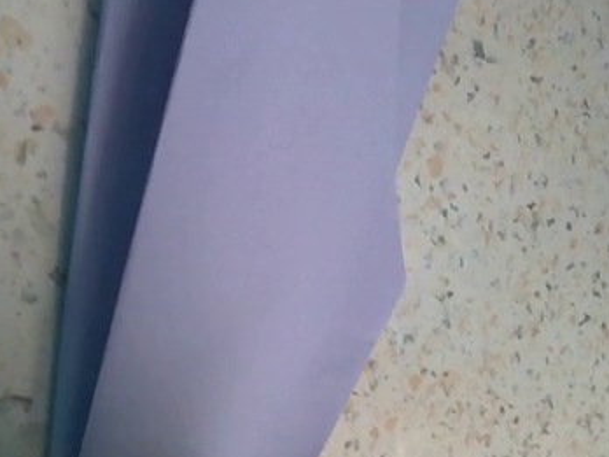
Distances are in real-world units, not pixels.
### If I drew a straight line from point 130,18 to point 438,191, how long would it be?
68mm

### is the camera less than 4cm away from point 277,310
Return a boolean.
false

